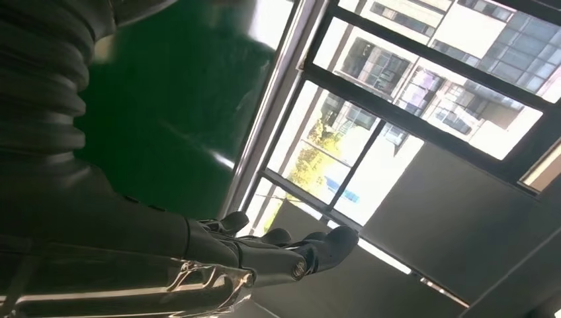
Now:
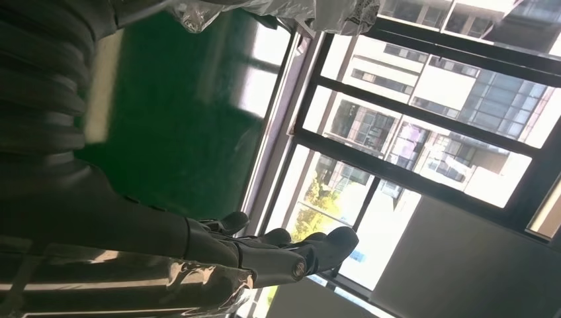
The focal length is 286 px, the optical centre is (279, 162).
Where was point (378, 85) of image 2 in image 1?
[398, 23]
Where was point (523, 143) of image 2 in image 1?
[540, 97]
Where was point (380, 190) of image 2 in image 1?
[383, 136]
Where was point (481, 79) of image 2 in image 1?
[512, 25]
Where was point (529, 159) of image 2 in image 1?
[540, 114]
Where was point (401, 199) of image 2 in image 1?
[402, 146]
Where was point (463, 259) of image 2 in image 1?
[452, 206]
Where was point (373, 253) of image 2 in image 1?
[367, 195]
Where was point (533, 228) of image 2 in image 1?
[526, 182]
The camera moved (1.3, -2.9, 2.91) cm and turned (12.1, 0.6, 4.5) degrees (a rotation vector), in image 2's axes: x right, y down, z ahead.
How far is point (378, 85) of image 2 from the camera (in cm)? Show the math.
Same point in image 1: (398, 23)
Lens distortion: small
Without the rotation = (398, 23) rotated by (-12.1, -0.6, -4.5) degrees = (377, 84)
Disparity in x = 377 - 378 = -1 px, too small to triangulate
Estimated depth: about 289.4 cm
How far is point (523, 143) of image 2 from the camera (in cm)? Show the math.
Same point in image 1: (540, 97)
Lens distortion: small
Without the rotation = (540, 97) rotated by (-12.1, -0.6, -4.5) degrees = (523, 140)
Disparity in y = 140 - 143 = -3 px, too small to triangulate
Estimated depth: about 244.5 cm
